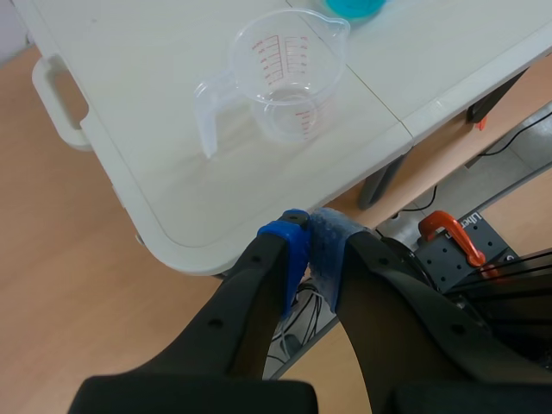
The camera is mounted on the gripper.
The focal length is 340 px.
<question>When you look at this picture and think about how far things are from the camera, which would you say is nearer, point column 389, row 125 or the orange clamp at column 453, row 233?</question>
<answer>point column 389, row 125</answer>
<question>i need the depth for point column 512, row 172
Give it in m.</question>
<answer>1.332 m</answer>
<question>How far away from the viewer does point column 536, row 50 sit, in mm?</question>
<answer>351 mm</answer>
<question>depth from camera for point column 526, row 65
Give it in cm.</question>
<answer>35.4 cm</answer>
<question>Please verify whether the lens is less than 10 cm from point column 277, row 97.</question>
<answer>no</answer>
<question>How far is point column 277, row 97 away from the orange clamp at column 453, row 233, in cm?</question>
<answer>32.7 cm</answer>
